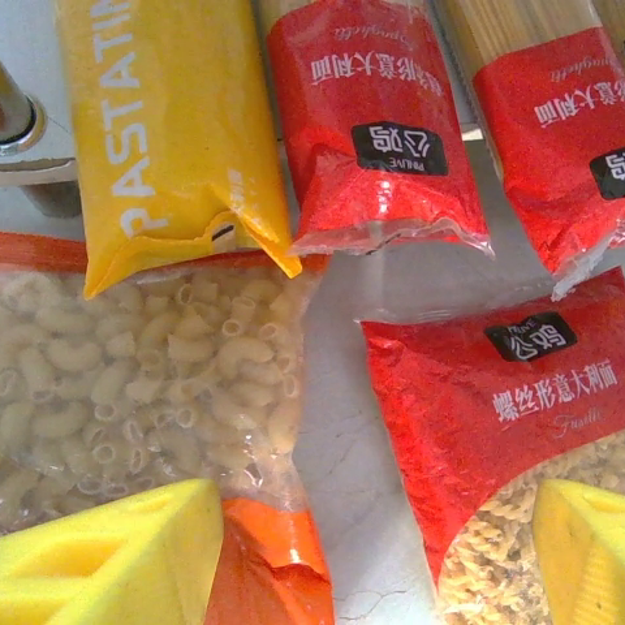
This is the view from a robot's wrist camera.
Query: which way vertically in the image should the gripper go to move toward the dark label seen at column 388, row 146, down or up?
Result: Up.
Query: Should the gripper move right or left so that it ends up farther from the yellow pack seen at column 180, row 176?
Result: Right.
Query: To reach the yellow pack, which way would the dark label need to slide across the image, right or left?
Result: Left.
